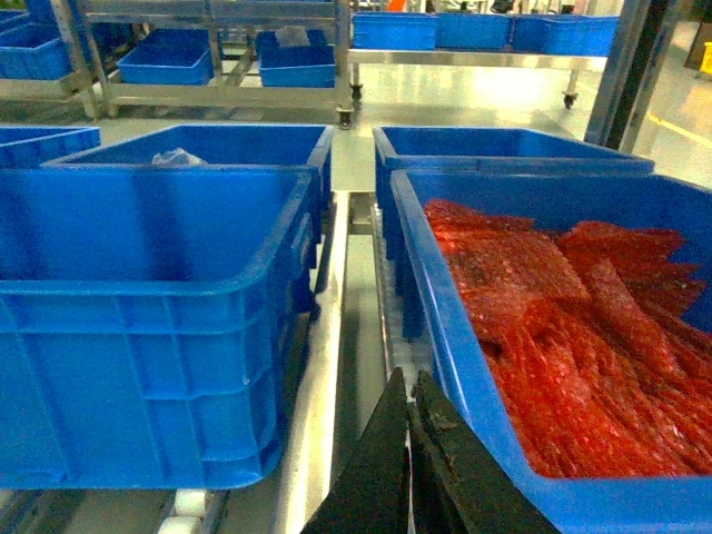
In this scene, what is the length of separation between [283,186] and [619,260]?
0.398 meters

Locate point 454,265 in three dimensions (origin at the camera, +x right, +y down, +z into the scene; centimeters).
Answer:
(9.5, -1.2, 47.0)

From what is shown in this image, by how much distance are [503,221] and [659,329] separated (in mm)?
222

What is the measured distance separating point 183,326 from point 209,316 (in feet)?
0.057

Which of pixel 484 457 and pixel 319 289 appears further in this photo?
pixel 319 289

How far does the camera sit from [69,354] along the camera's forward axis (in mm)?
264

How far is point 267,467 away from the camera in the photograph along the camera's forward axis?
1.052 ft

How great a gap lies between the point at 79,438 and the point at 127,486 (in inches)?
1.85

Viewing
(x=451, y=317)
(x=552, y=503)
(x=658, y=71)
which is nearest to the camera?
(x=552, y=503)

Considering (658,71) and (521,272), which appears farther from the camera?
(658,71)

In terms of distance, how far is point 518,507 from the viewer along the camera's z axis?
6.3 centimetres

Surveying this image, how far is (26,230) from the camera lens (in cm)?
57.1

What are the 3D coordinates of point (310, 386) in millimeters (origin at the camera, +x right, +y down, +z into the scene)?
(-50, 105, 423)

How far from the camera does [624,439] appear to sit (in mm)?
253

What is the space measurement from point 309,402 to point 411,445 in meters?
0.337

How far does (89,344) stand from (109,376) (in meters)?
0.025

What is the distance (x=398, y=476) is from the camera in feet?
0.224

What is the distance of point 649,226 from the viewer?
0.578 m

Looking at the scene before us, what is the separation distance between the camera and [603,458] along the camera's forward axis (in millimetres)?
243

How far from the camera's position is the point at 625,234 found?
500 millimetres

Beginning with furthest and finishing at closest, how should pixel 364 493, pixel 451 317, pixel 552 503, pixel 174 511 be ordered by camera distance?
pixel 174 511
pixel 451 317
pixel 552 503
pixel 364 493

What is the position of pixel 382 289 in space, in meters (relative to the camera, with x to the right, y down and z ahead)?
(0.025, 0.019, 0.627)

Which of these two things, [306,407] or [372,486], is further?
[306,407]
